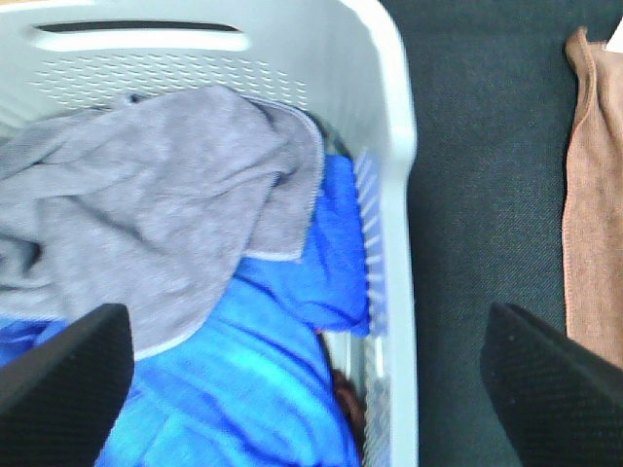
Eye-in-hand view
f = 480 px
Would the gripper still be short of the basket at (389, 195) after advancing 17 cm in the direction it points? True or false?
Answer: False
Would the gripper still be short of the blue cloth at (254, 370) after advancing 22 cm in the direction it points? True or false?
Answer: False
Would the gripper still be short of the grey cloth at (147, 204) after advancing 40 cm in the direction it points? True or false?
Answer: False
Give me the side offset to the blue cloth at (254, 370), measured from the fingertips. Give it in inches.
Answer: From here, 1.3 in to the left.
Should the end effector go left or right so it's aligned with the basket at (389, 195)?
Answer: The answer is right.
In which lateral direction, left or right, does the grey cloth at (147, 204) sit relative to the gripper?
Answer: Left, that's it.
